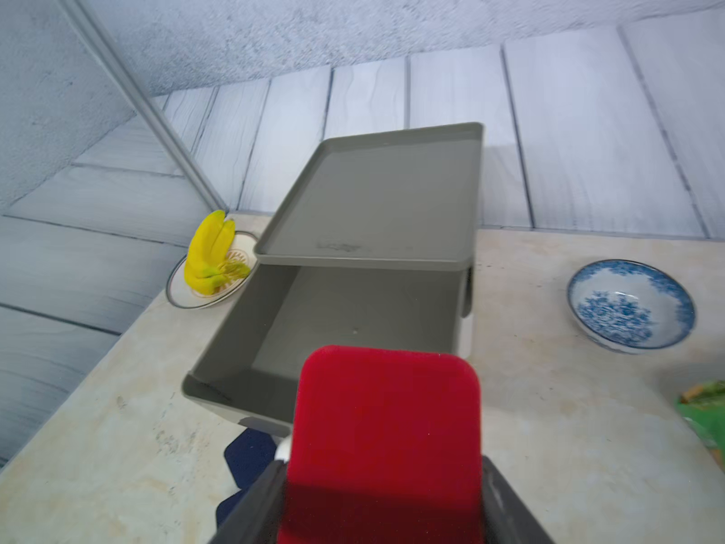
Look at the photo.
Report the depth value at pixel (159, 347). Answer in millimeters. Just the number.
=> 545
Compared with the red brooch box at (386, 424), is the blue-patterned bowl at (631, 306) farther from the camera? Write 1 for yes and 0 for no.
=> 1
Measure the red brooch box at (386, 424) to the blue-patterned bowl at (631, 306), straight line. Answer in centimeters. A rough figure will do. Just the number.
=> 43
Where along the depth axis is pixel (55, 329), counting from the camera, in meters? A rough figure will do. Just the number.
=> 0.57
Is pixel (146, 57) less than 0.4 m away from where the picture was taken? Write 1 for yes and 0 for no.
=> 0
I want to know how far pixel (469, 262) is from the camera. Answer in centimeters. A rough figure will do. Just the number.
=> 22
